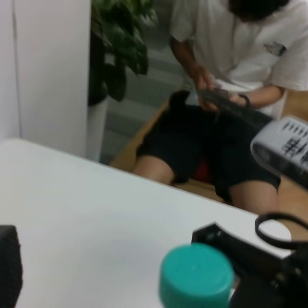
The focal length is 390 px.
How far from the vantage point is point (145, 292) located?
0.512m

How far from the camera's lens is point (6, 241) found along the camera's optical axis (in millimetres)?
104

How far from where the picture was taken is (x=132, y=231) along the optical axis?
60.2 cm

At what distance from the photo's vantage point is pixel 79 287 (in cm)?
50.5

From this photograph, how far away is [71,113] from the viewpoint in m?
1.006

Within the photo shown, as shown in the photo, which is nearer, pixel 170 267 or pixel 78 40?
pixel 170 267

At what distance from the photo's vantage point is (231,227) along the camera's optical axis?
0.643 meters

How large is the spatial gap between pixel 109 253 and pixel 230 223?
0.213 metres

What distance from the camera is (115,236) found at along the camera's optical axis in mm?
588

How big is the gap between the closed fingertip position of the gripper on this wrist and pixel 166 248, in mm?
473

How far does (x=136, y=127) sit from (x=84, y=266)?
1746 millimetres

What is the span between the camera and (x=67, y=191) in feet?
2.160

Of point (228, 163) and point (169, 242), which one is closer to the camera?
point (169, 242)

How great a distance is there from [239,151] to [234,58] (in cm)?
30.4

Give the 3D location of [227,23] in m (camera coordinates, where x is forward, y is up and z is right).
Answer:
(1.153, 0.384, 0.216)

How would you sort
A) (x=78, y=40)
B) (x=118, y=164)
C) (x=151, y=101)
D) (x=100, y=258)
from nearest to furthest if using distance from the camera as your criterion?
(x=100, y=258)
(x=78, y=40)
(x=118, y=164)
(x=151, y=101)

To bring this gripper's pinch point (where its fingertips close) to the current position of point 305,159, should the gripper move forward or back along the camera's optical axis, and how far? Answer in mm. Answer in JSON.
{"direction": "forward", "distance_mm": 124}

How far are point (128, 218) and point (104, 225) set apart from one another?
4.3 cm

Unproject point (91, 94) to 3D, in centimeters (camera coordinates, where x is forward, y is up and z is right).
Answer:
(146.1, 22.5, -23.4)

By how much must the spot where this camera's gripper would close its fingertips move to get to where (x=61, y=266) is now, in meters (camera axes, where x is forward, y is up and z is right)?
(0.406, -0.121, -0.128)

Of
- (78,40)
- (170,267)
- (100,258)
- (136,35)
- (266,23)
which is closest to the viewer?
(170,267)

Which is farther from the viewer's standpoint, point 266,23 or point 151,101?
point 151,101

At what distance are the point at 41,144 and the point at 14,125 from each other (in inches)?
5.39

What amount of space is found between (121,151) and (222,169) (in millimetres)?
954

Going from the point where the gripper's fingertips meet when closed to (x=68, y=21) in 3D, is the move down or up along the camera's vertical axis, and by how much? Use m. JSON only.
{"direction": "up", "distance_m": 0.315}

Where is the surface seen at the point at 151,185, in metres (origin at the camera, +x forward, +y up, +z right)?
(0.706, -0.057, -0.005)

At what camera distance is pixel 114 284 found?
0.517 m
